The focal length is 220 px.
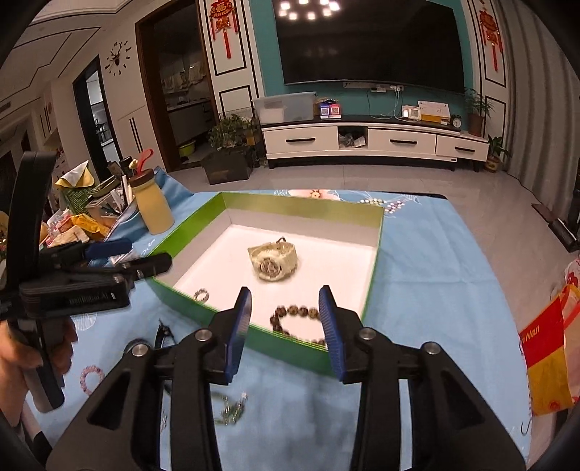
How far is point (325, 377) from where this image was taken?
0.606 ft

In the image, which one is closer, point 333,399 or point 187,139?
point 333,399

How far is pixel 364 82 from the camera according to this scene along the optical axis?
150.7 cm

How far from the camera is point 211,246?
375 mm

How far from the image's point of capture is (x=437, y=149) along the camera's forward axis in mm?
1431

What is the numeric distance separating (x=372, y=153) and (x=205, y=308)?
177.1cm

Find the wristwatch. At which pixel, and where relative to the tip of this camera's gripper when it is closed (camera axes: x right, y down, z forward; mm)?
(274, 261), offset (-17, -5, 148)

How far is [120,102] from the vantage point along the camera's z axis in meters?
1.869

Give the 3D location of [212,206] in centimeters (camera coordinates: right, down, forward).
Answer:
(-12.7, -5.0, 36.8)

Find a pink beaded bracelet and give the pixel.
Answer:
[91,375]

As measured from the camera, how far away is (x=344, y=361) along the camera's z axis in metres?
0.067

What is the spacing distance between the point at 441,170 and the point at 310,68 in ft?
4.684

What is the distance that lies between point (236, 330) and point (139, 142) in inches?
122.42

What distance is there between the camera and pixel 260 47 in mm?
1436

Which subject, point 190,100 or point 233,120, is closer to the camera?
point 233,120

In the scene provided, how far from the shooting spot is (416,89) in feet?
4.600

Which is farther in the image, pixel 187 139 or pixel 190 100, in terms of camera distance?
pixel 190 100

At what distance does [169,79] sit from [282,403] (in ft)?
15.329

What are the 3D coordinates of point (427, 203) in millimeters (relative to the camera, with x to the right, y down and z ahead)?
(296, -68, 398)
